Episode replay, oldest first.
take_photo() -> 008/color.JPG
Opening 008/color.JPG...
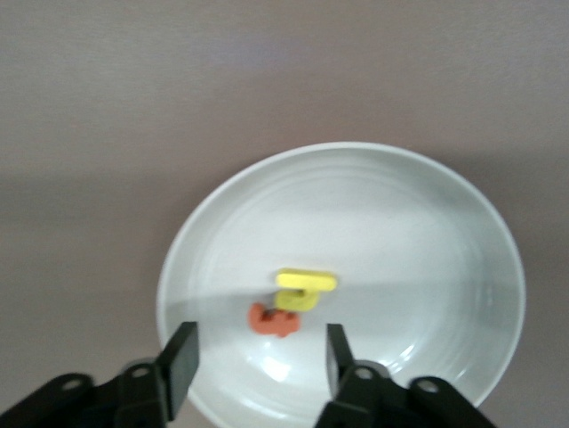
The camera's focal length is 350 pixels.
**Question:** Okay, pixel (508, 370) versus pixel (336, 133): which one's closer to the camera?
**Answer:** Pixel (336, 133).

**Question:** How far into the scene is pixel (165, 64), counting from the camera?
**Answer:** 17.8 centimeters.

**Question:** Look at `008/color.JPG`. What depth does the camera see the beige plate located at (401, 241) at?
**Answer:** 19.4 centimeters.

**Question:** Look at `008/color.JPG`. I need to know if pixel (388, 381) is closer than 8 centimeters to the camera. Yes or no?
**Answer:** No.

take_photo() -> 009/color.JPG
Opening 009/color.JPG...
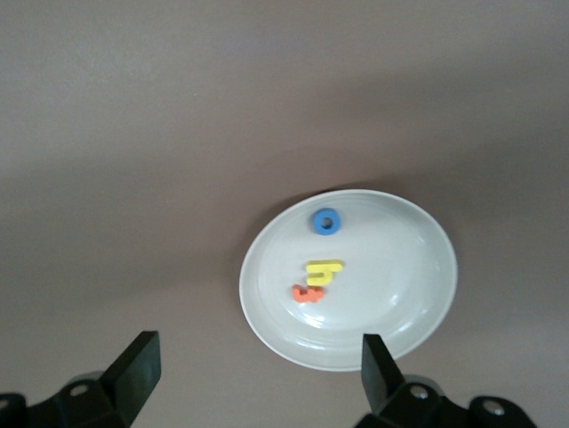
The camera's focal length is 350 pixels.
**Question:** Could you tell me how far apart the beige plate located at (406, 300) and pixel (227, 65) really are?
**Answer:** 26.9 centimeters.

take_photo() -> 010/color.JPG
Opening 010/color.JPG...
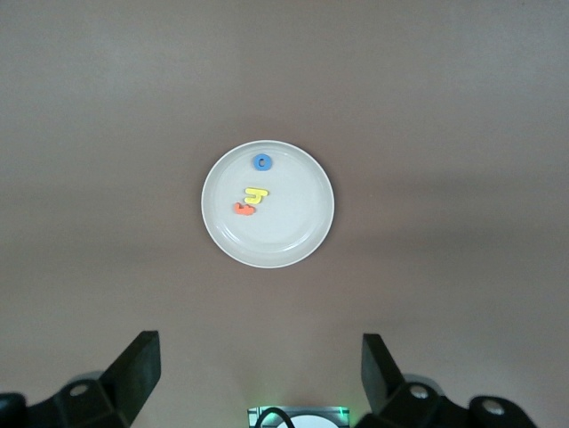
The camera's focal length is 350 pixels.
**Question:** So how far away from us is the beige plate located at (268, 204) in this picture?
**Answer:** 53.3 centimeters.

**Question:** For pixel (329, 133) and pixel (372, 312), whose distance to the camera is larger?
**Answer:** Pixel (372, 312).

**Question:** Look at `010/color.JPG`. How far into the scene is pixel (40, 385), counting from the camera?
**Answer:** 66.0 centimeters.

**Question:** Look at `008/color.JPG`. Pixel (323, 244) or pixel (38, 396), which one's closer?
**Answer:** Pixel (38, 396).

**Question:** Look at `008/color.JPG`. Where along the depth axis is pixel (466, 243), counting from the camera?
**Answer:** 18.7 centimeters.

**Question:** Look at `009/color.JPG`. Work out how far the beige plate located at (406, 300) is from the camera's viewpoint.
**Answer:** 34.1 centimeters.

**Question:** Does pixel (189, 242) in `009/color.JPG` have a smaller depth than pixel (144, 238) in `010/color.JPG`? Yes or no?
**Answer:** Yes.

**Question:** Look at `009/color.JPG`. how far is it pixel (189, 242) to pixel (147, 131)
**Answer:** 10.6 centimeters.

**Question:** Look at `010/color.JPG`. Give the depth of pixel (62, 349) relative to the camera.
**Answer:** 63.4 centimeters.

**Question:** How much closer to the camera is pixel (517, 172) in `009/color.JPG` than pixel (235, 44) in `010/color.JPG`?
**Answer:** 17.4 centimeters.

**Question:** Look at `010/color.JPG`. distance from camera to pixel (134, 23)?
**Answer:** 46.5 centimeters.

